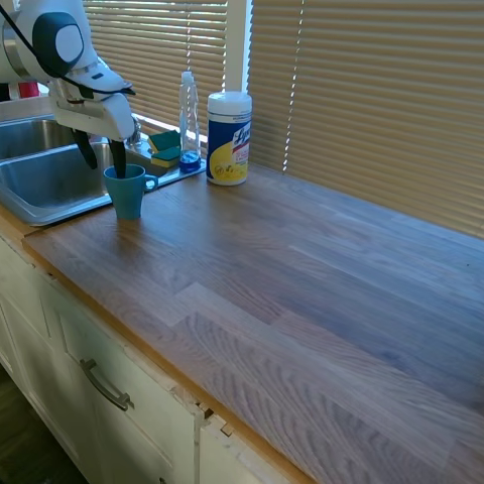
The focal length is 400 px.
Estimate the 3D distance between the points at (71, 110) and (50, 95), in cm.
5.5
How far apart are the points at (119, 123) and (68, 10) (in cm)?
17.8
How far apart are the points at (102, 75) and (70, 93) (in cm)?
6.3
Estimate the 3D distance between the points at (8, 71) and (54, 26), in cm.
9.5
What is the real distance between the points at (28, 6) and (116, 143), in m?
0.25
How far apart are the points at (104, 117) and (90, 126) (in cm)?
5.3
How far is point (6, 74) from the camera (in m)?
0.59
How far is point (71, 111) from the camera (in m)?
0.76
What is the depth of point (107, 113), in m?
0.68
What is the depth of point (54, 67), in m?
0.57
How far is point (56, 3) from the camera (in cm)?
58.1
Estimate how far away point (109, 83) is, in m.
0.67
